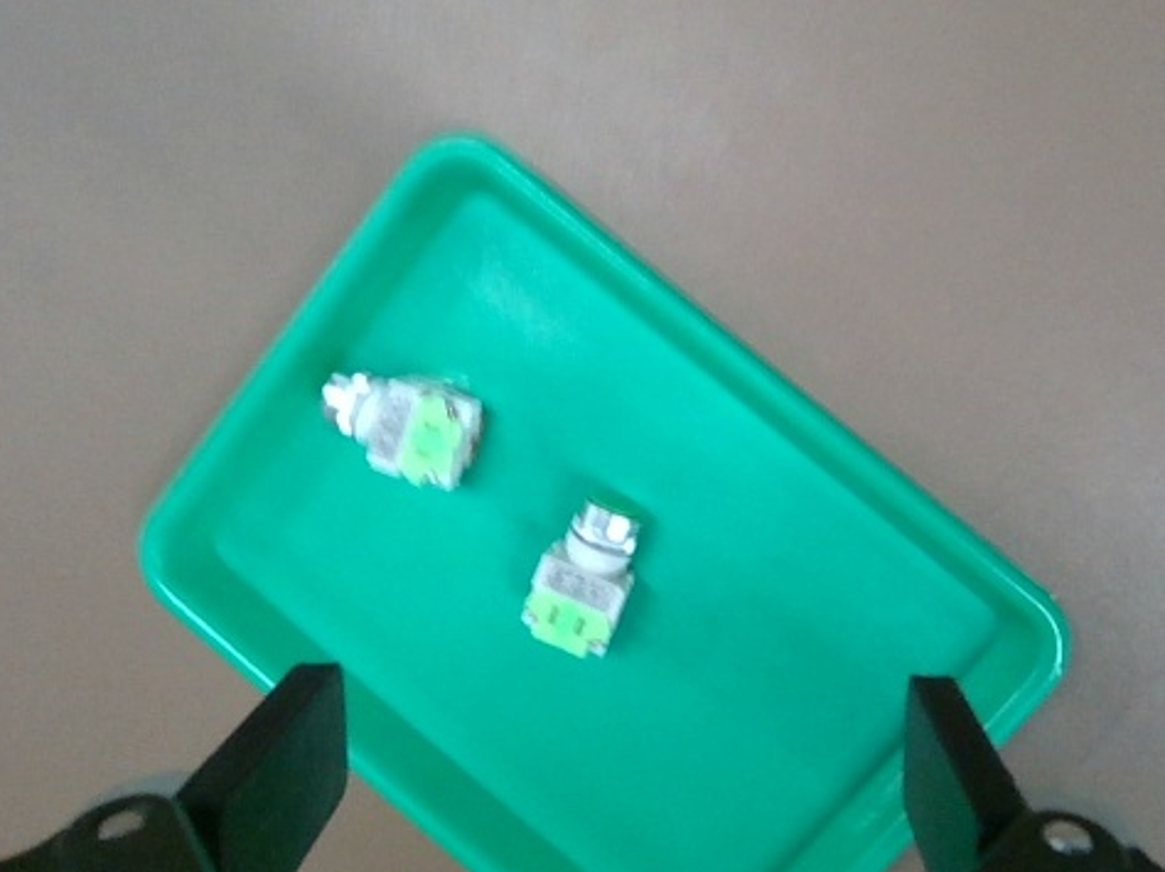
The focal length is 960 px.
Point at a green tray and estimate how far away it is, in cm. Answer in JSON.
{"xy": [686, 789], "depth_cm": 42.5}
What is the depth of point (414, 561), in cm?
43.2
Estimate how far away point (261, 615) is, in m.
0.436
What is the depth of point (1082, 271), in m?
0.390
